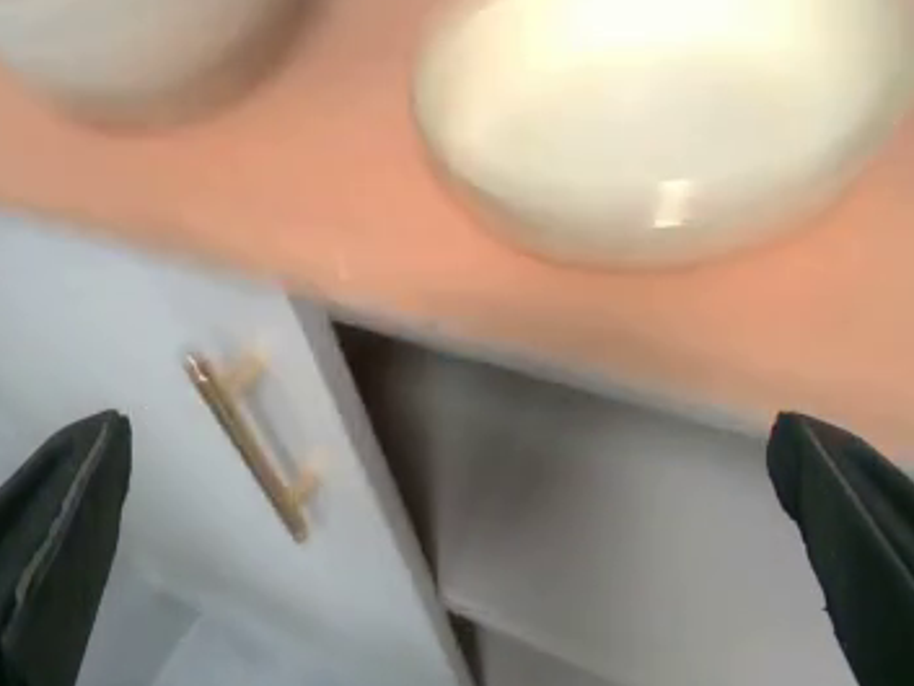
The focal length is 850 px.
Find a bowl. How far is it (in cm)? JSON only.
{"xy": [651, 120], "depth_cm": 27.4}
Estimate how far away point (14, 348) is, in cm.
51.8
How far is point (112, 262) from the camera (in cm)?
35.7
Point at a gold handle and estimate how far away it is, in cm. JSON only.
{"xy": [221, 387], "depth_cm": 36.8}
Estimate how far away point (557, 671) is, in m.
0.83
